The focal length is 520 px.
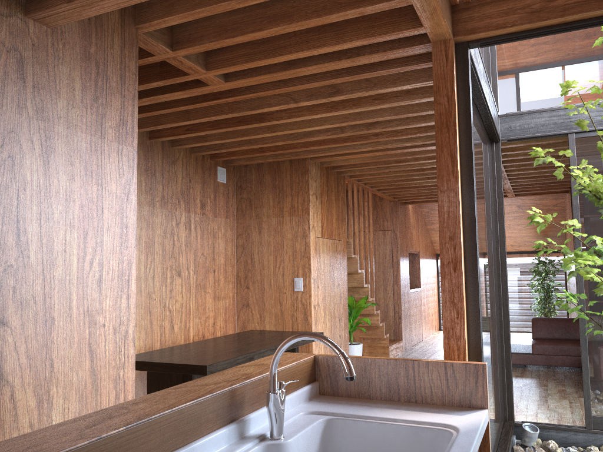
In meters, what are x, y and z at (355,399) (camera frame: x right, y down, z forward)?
(0.15, 0.55, 1.69)

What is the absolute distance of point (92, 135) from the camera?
6.62ft

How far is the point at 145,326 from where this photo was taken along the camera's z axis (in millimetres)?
4027

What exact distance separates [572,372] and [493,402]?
10.7ft

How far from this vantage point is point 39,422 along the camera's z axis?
5.72 feet

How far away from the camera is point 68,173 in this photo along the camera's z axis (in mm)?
1903

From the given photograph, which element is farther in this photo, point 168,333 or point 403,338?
point 403,338

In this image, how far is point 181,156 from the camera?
4532 millimetres

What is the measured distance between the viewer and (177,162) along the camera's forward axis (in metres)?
4.48

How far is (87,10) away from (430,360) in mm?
1603

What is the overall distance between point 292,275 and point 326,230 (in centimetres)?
63

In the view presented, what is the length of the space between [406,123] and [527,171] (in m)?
2.56

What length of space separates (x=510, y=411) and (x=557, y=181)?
11.9 ft

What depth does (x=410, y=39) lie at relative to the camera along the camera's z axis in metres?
2.52

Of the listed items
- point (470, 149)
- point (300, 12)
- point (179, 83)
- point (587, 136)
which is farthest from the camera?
point (587, 136)

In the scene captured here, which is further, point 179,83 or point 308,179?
point 308,179

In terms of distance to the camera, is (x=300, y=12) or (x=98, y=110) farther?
(x=300, y=12)

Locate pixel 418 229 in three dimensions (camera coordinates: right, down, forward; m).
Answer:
(1.92, 0.01, 9.26)

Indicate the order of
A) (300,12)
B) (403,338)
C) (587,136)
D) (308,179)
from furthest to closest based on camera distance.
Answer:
(403,338) → (308,179) → (587,136) → (300,12)

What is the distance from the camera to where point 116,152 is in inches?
83.8

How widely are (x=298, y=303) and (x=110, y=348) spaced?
117 inches

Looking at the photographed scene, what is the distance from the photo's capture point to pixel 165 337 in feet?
13.9

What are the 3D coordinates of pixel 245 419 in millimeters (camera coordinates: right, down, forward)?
(-165, 487, 1331)
